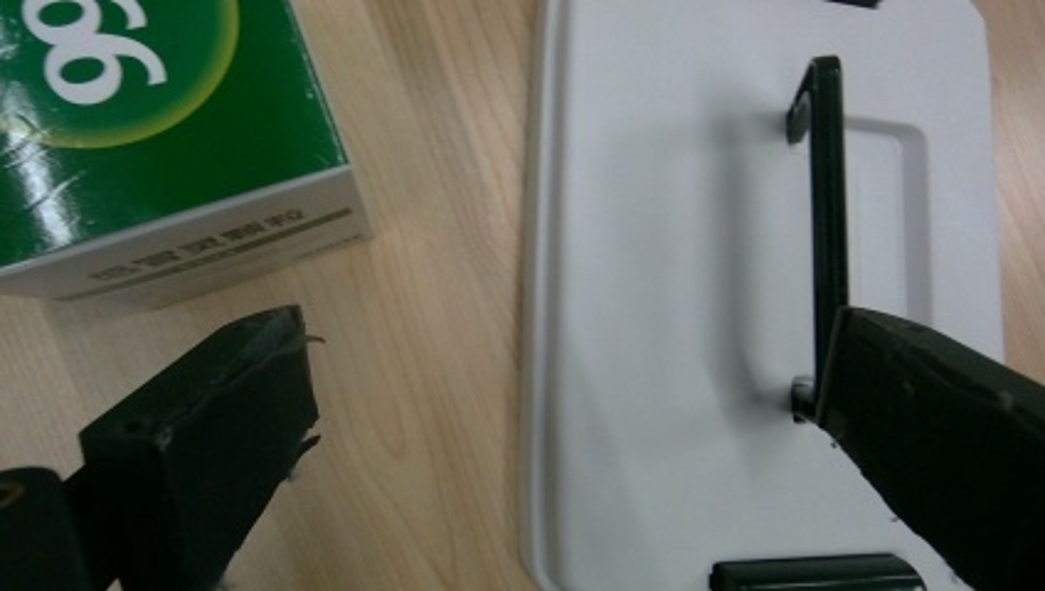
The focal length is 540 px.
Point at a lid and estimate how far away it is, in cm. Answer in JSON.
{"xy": [691, 247], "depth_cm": 17.8}
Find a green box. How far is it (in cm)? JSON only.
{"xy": [134, 112], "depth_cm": 10.1}
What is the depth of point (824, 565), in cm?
17.7
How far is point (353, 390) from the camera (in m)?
0.176
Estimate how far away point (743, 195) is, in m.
0.184
